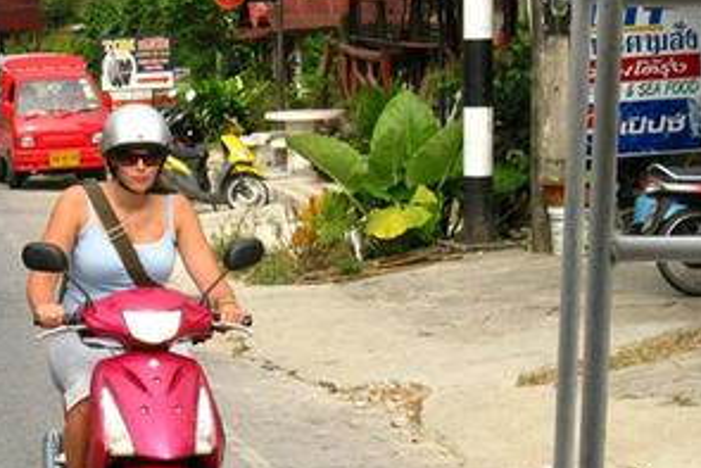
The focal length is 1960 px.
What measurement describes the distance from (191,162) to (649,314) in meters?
10.7

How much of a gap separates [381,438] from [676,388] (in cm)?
154

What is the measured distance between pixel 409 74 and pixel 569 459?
25.7 metres

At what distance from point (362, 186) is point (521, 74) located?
2117 millimetres

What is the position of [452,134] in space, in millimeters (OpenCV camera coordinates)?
(864, -844, 16639)

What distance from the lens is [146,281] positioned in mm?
6838

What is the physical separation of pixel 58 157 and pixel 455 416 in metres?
18.4

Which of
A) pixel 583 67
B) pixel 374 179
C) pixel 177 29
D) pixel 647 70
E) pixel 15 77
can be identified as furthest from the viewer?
pixel 177 29

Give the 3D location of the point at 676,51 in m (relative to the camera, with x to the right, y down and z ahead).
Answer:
(2.28, -1.28, 13.83)

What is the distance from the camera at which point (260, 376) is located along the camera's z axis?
12.0 m

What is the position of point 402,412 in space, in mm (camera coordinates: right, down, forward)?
(283, 966, 10665)

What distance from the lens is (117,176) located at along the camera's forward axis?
6958 millimetres

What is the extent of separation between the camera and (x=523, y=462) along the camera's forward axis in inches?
363

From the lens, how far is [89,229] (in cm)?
692

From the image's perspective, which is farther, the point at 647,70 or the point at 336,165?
the point at 336,165

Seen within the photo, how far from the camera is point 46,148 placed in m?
27.8

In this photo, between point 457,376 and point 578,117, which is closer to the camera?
point 578,117

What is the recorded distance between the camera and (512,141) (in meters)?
17.8

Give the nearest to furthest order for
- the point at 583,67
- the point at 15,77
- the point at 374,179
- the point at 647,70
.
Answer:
1. the point at 583,67
2. the point at 647,70
3. the point at 374,179
4. the point at 15,77

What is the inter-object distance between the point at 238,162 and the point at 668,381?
12.8m

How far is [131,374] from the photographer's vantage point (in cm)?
621

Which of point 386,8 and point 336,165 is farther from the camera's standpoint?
point 386,8

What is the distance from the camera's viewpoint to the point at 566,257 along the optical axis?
10.9ft
